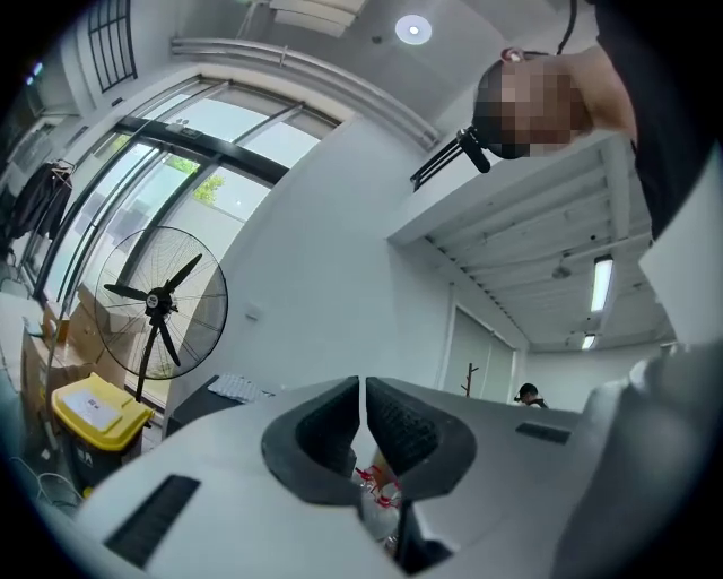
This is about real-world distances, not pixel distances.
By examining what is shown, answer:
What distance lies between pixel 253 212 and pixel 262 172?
878mm

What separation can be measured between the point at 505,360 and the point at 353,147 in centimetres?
561.2

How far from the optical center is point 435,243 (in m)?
2.169

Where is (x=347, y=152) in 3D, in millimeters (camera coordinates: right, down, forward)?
(-187, -1830, 1907)

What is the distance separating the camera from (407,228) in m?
1.632

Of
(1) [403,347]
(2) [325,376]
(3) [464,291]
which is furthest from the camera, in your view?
(3) [464,291]

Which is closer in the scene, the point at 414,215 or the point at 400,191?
the point at 414,215

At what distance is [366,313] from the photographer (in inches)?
63.64

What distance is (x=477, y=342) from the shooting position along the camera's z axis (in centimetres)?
272.9

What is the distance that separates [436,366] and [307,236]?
2118mm

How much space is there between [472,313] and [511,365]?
3128mm

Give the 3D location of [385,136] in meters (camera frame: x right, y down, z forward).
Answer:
(0.437, -2.753, 2.438)

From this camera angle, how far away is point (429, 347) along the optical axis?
1.957 metres

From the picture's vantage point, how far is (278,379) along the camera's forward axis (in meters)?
1.144

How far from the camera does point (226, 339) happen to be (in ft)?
3.353

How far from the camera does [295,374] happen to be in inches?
47.73

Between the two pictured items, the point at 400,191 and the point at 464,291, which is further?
the point at 464,291

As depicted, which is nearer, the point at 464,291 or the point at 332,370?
the point at 332,370

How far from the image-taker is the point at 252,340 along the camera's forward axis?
3.651ft

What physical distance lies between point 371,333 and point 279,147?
8.990 feet

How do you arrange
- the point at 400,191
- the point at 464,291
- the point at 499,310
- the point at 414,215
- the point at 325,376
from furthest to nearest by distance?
the point at 499,310, the point at 464,291, the point at 400,191, the point at 414,215, the point at 325,376

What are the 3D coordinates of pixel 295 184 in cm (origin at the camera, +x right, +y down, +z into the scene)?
(-66.1, -104.9, 149.1)

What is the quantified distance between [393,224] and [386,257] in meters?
0.385
